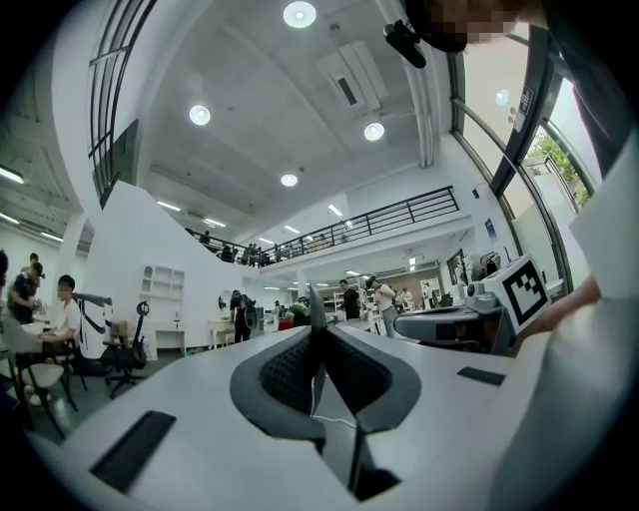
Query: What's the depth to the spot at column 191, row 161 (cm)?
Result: 473.3 cm
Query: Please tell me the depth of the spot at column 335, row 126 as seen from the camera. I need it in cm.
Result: 481.1 cm
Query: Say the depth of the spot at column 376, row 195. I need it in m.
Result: 6.010 m
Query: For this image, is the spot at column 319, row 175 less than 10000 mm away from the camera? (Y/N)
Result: Y
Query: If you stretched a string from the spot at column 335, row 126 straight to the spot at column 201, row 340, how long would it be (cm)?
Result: 875.2 cm
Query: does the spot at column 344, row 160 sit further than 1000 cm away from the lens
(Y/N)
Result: N
